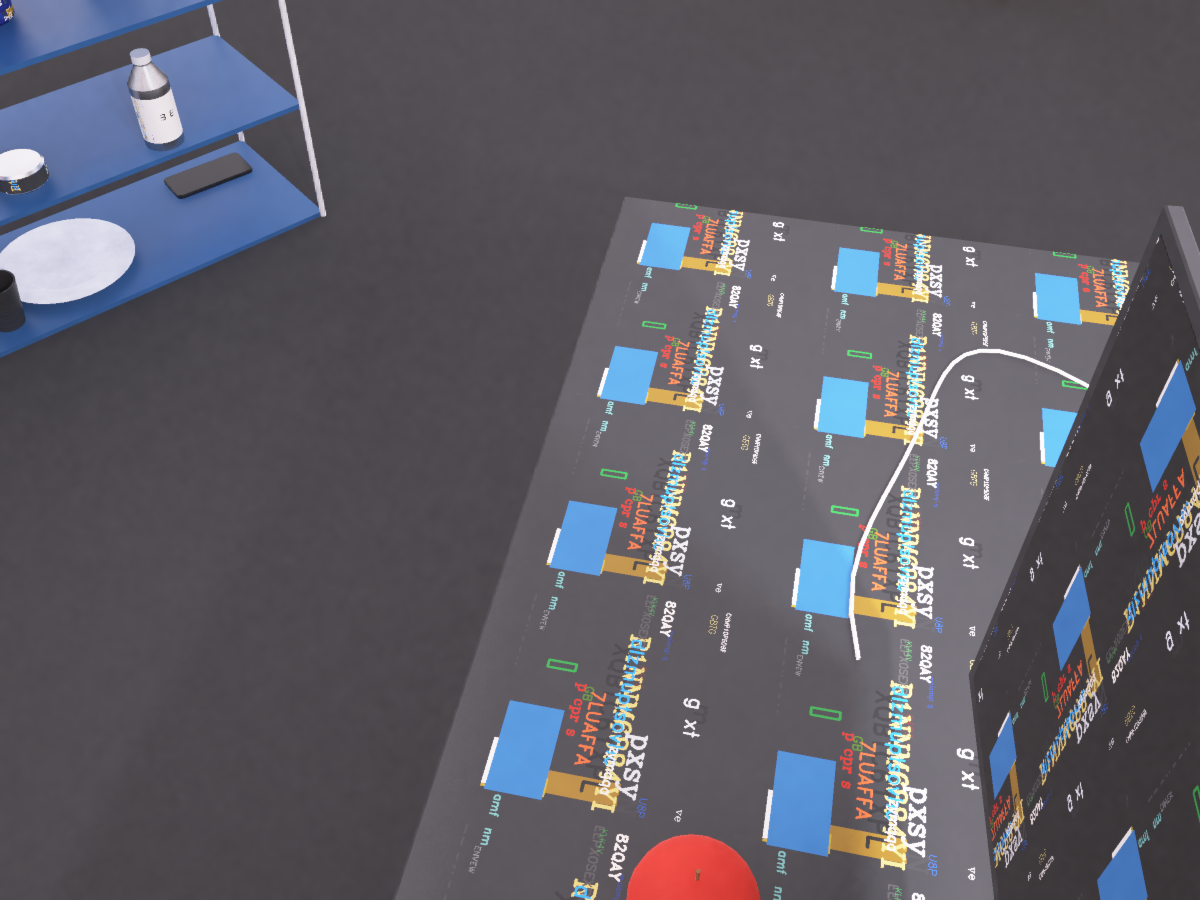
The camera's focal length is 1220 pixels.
- For this image, determine the depth of the spot at (1113, 384).
- 553 mm.
- Checking: how far is the spot at (1106, 532) from the spot at (1013, 722)?
- 164 mm.
- Give me the depth of the spot at (648, 887).
- 699 mm.
- the camera and the spot at (1149, 357) more than 200 mm apart? Yes or no?
- Yes.
- I want to know how far the spot at (1009, 874) is from the spot at (1113, 384).
- 274 mm.
- For this image, determine the depth of the spot at (1009, 874).
- 651 mm.
- What's the distance from my viewpoint to the spot at (399, 335)?
- 2086 mm.
- Depth reading at the spot at (1106, 532)?
- 547 mm.
